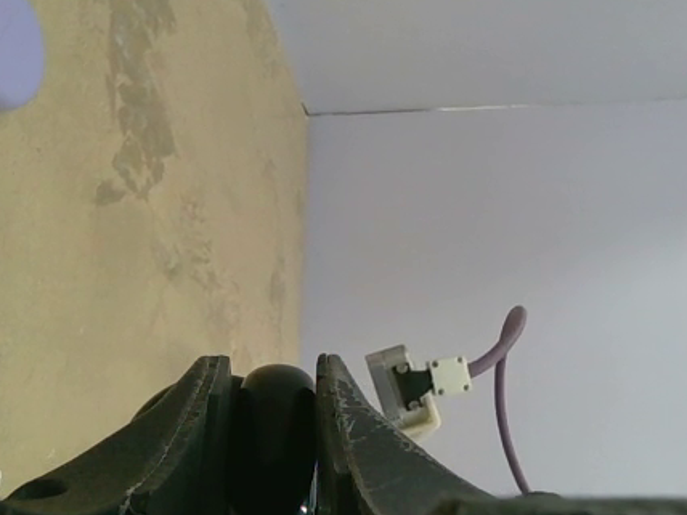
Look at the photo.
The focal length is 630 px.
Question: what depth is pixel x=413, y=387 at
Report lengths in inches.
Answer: Somewhere near 12.6 inches.

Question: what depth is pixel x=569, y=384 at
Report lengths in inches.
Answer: Somewhere near 33.4 inches.

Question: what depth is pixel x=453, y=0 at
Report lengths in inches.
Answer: Somewhere near 28.8 inches.

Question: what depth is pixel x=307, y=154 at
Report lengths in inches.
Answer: Somewhere near 38.2 inches.

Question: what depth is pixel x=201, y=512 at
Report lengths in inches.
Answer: Somewhere near 3.8 inches.

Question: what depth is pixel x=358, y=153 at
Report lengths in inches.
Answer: Somewhere near 38.3 inches.

